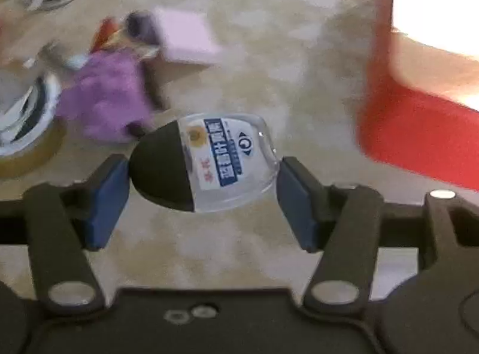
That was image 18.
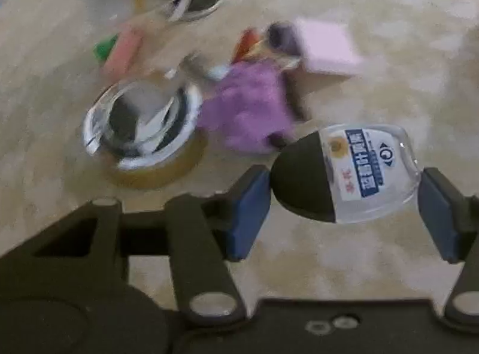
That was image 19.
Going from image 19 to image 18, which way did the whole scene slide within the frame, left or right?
left

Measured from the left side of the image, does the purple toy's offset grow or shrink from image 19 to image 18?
shrink

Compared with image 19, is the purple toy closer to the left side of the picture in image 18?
yes

